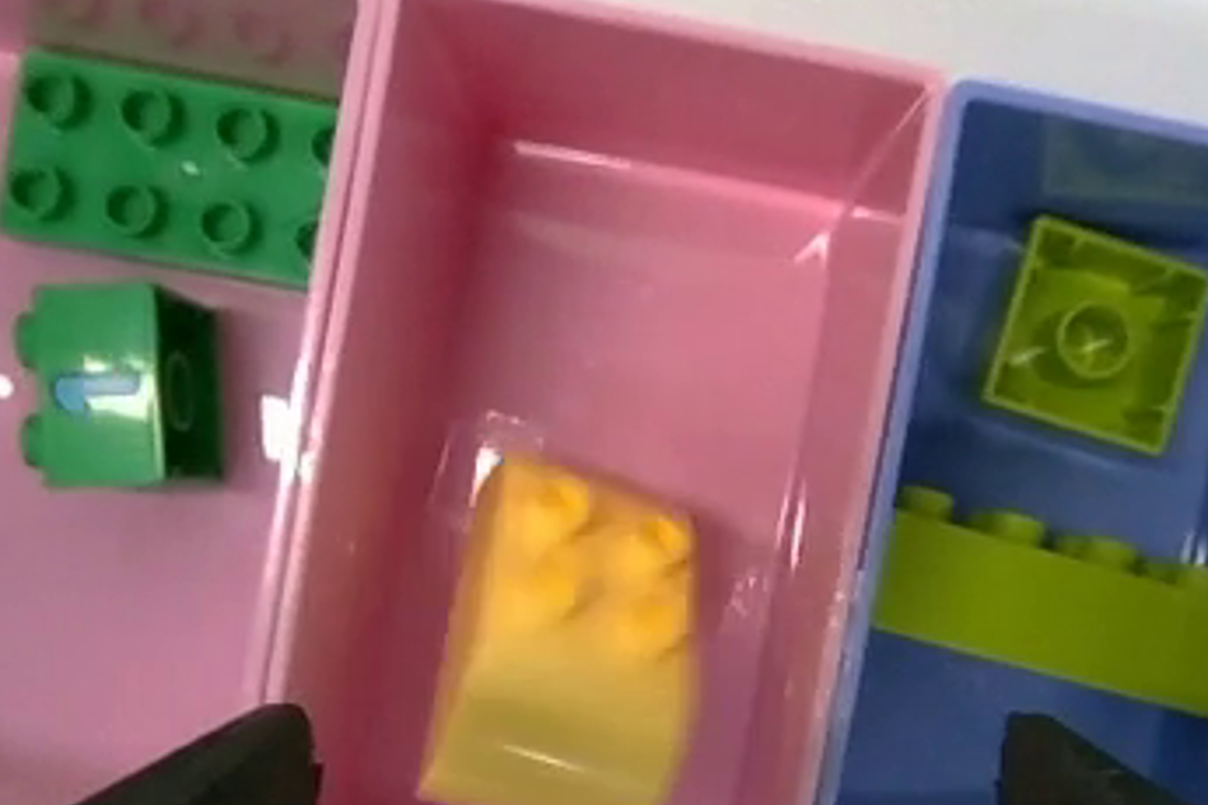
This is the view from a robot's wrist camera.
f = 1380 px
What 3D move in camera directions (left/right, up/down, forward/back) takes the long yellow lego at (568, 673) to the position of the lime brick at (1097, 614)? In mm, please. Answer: 82 millimetres to the right, 8 millimetres up, 22 millimetres forward
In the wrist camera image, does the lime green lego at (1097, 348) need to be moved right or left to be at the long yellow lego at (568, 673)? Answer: left
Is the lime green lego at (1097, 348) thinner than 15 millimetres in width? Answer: nope
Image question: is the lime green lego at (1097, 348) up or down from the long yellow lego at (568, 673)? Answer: up
